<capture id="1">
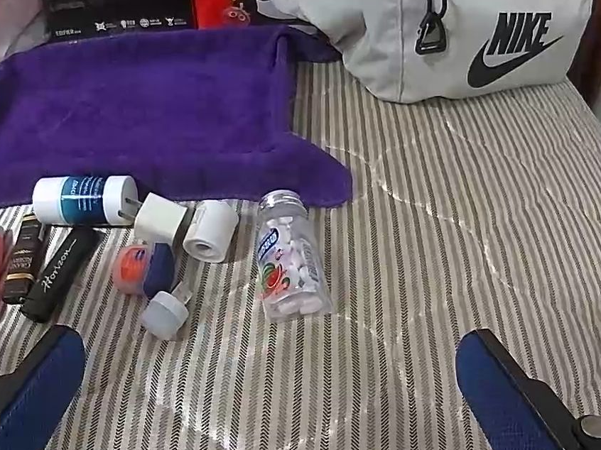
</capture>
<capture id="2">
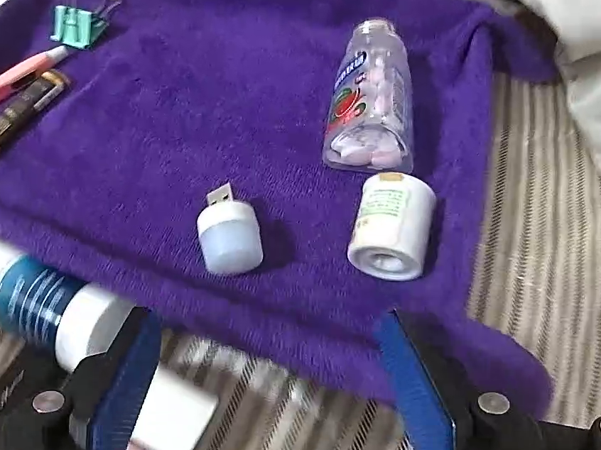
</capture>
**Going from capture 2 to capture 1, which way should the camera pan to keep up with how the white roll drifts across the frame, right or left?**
left

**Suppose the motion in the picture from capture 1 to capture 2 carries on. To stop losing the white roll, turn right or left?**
right

